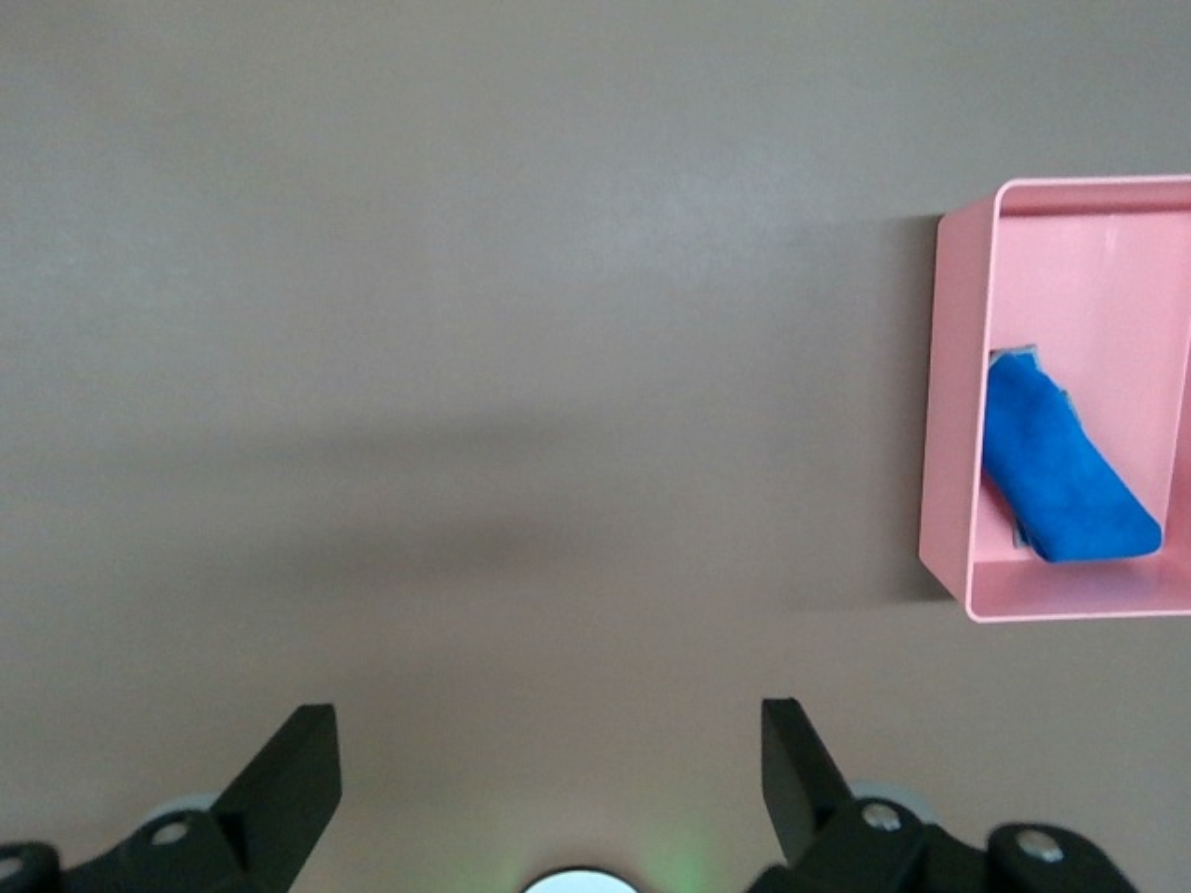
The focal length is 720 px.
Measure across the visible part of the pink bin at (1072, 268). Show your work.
True size ≈ 32.2 cm
Opposite edges: (1055, 179), (1055, 618)
Size in pixels = 618 - 179 = 439 px
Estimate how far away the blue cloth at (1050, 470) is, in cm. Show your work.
True size ≈ 7.8 cm
Opposite edges: (1009, 500), (1091, 442)
Size in pixels = sqrt((1091 - 1009)^2 + (500 - 442)^2) = 100 px
Depth = focal length * true size / size in pixels = 720 * 7.8 / 100 = 56.2 cm
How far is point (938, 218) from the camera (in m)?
0.584
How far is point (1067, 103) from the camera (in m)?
0.569
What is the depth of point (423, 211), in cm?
57.7
